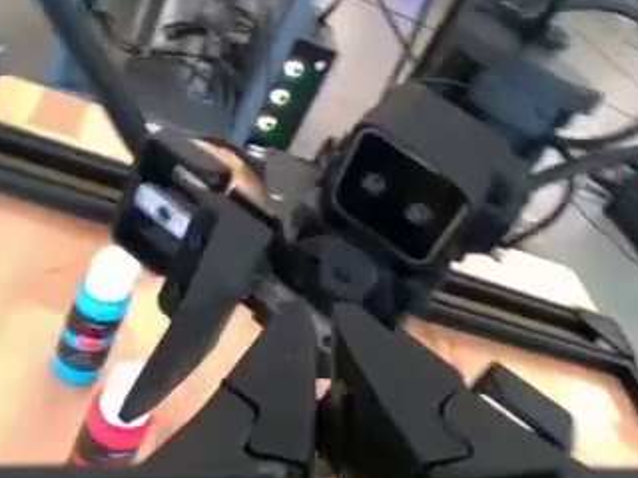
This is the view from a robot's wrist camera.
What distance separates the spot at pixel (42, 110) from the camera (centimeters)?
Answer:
62.0 centimeters.
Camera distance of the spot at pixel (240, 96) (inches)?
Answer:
86.6 inches.
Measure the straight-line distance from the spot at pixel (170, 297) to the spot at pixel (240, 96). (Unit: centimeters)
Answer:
203.3 centimeters.
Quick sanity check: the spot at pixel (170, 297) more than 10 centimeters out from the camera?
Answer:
Yes.
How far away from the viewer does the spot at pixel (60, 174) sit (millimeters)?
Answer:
548 millimeters.
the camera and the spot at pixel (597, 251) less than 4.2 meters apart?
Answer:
Yes.
